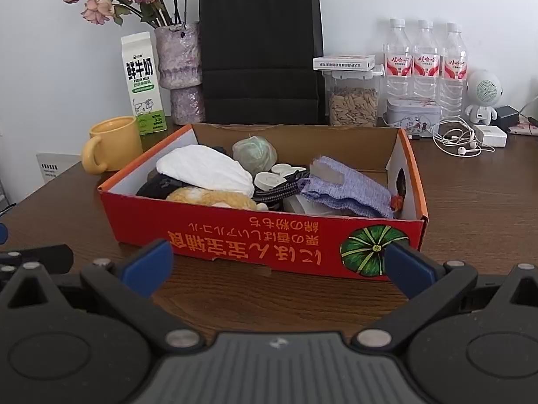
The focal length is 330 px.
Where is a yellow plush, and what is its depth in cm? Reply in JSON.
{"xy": [229, 198], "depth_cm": 31.4}
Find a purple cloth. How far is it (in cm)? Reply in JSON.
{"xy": [358, 194], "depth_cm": 30.4}
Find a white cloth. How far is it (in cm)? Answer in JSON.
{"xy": [199, 166], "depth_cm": 36.3}
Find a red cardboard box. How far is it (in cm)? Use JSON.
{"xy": [346, 247], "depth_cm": 26.7}
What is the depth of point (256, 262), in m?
0.302
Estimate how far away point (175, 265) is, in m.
0.315
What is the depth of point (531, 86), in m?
0.597
